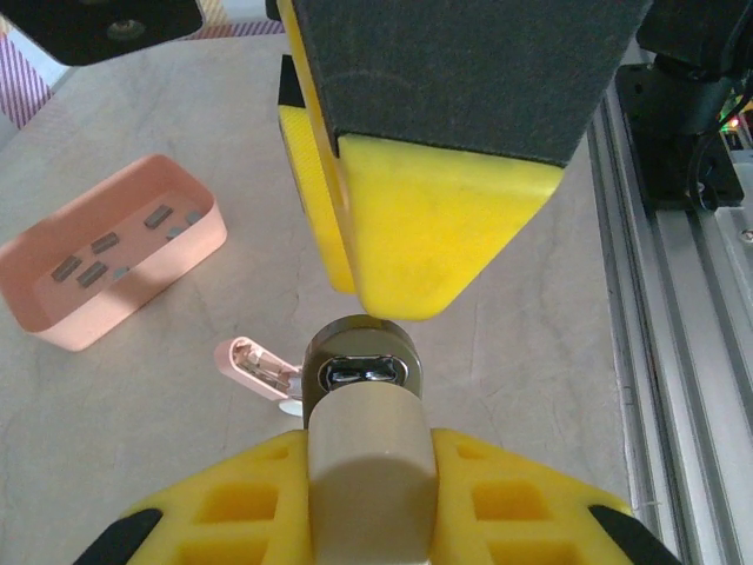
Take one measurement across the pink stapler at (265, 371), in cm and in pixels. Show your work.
Physical size ≈ 2.5 cm
Opposite edges: (253, 391), (275, 356)
Apparent size = √((275 − 253)² + (391 − 356)²) = 41 px
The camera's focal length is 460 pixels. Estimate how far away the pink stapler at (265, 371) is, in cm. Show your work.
Depth = focal length × physical size ÷ apparent size = 460 × 2.5 ÷ 41 = 28.0 cm
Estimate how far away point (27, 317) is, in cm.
37.2
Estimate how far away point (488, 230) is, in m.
0.073
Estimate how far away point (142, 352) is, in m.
0.371
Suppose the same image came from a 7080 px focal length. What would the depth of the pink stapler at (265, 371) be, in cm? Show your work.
Depth = focal length × physical size ÷ apparent size = 7080 × 2.5 ÷ 41 = 431.7 cm
